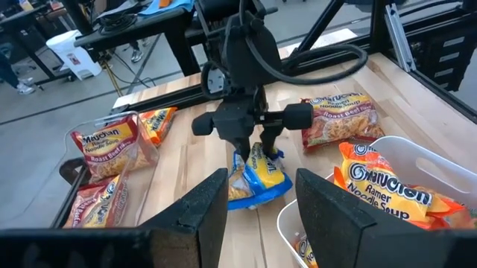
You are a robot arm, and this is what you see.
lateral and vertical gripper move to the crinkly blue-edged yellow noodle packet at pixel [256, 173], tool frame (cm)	right by 1, down by 10
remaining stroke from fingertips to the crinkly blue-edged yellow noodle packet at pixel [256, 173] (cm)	19
